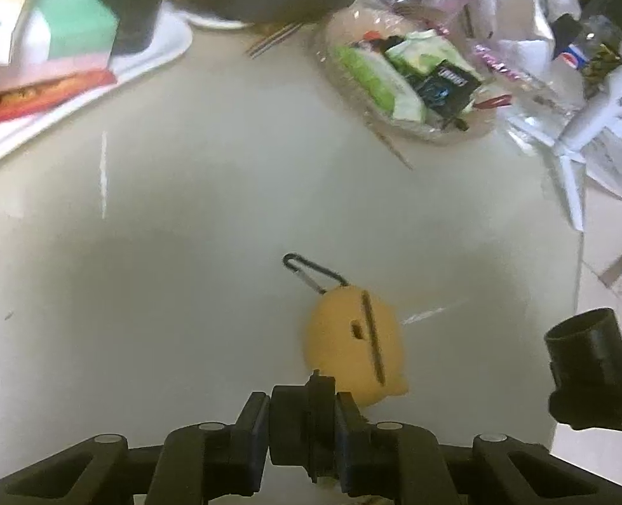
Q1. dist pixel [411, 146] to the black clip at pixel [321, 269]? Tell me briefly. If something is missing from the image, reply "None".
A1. Around 198 mm.

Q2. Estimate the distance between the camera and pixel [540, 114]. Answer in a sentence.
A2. Pixel [540, 114] sits about 623 mm away.

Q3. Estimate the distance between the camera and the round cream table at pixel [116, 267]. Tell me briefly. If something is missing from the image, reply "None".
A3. 265 mm from the camera.

